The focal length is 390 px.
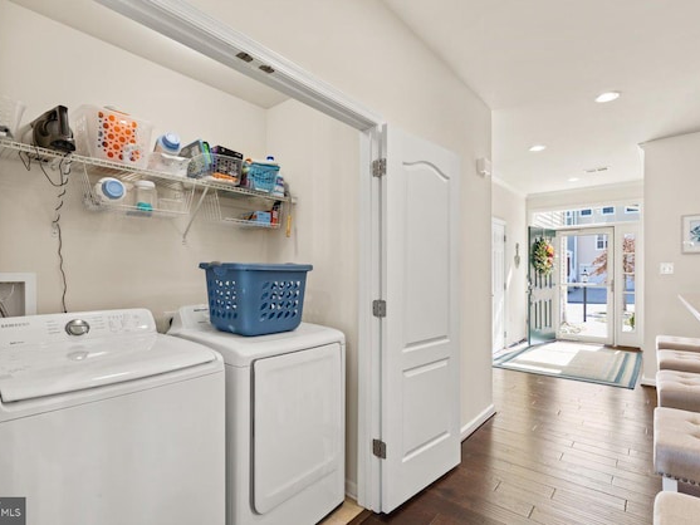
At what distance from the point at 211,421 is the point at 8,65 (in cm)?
175

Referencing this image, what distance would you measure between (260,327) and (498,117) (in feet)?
9.66

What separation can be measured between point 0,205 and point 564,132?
4.37m

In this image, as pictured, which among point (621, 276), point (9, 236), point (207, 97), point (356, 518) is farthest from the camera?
point (621, 276)

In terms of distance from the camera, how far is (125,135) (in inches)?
70.0

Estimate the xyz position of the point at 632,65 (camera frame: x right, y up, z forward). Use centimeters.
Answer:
(190, 132, 264)

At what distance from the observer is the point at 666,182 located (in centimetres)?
404

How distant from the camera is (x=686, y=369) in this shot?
8.08 ft

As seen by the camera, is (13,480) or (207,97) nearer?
(13,480)

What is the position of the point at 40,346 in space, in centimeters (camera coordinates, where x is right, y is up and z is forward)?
(-120, -32, 148)

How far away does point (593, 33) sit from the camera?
7.50ft

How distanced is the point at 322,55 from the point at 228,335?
4.43 feet

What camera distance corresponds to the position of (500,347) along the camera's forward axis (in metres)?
5.89

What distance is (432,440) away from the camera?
2.28 metres

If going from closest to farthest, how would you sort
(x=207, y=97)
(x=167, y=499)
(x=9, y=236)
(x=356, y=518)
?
(x=167, y=499), (x=9, y=236), (x=356, y=518), (x=207, y=97)

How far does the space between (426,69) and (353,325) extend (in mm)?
1648

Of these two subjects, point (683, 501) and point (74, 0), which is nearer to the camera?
point (683, 501)

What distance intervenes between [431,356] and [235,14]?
190 cm

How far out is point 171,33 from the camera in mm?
1221

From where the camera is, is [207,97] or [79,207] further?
[207,97]

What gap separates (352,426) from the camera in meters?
2.14

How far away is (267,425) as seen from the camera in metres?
1.62

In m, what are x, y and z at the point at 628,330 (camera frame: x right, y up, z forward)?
(4.35, -1.07, 6.13)
